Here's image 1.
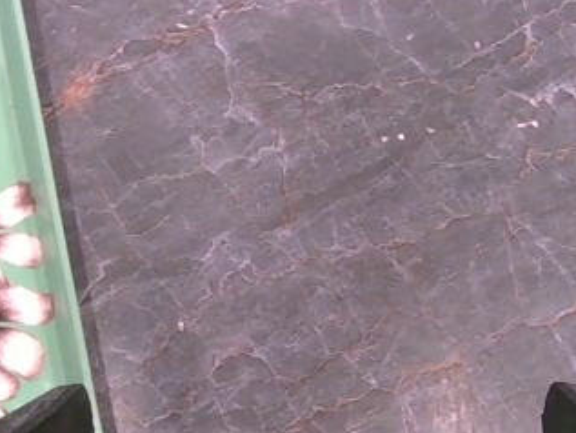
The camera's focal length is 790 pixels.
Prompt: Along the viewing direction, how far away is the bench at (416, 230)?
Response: About 0.332 m.

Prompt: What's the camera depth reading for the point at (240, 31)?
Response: About 0.342 m.

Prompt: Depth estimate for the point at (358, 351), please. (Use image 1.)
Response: About 0.319 m.

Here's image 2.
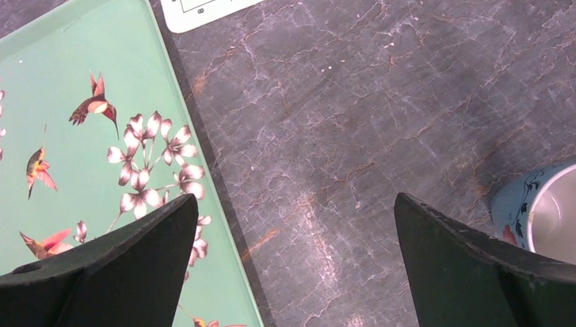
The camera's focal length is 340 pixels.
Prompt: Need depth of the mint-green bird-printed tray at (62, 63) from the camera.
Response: About 0.389 m.

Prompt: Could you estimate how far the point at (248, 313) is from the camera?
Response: About 0.326 m.

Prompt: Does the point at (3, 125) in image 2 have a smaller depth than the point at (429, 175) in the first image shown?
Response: No.

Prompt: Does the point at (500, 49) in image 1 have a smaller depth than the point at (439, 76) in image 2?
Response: No.

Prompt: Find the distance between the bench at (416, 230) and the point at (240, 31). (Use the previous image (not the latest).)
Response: About 0.111 m.

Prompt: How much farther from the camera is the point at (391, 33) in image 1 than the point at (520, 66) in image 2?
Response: 0.063 m.

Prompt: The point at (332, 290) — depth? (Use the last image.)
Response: About 0.314 m.

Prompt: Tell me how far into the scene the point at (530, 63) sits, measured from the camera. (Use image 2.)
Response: About 0.284 m.

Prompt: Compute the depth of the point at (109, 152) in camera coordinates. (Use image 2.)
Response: About 0.369 m.

